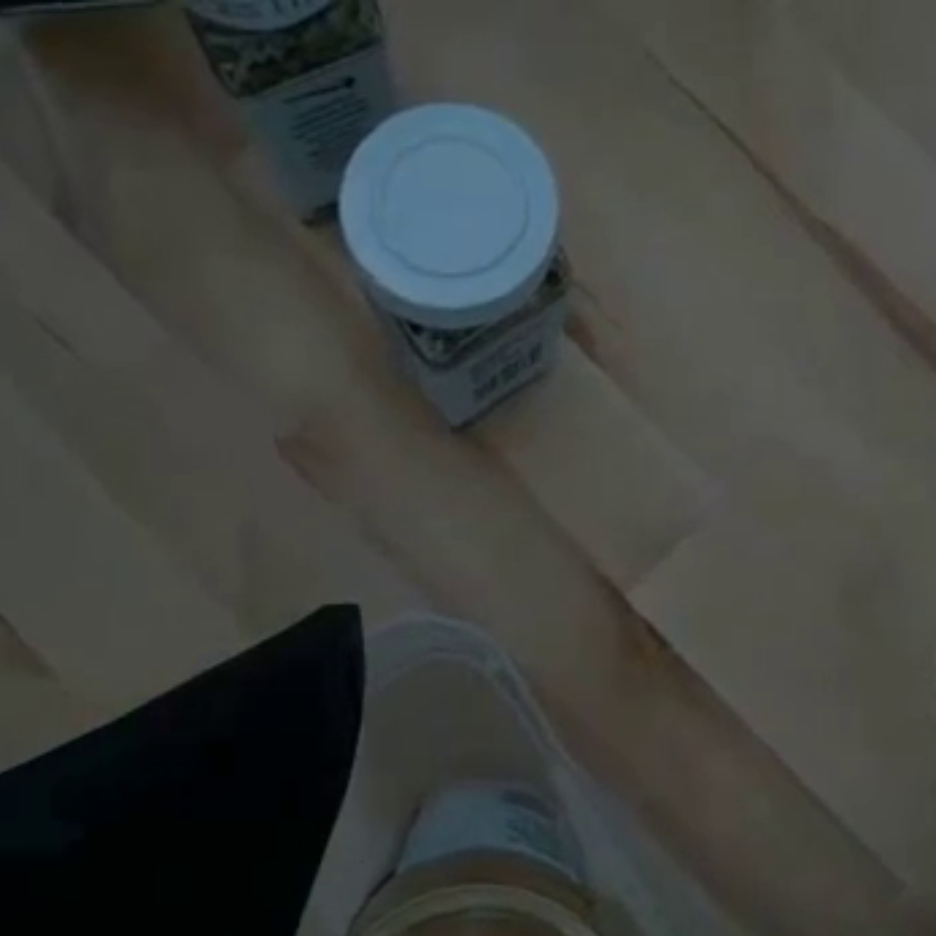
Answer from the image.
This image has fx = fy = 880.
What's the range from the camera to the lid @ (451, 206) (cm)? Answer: 17.9 centimetres
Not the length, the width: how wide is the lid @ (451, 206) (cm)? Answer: 4.4 centimetres
